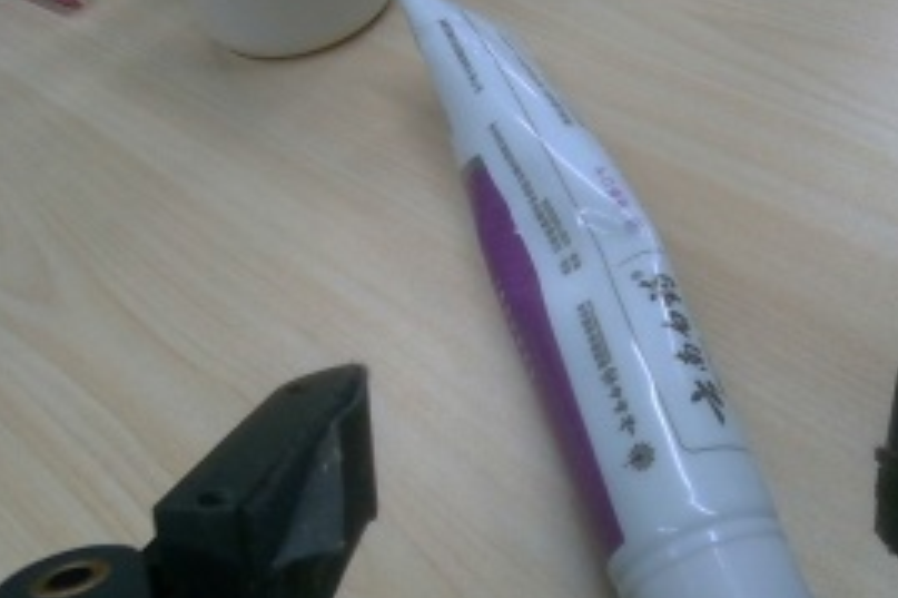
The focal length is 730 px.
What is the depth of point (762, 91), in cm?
20.9
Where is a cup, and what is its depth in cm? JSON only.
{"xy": [278, 5], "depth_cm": 22.4}
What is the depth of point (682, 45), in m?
0.226
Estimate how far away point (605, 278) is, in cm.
14.1
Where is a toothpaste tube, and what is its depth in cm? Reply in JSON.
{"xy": [706, 579], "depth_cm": 11.1}
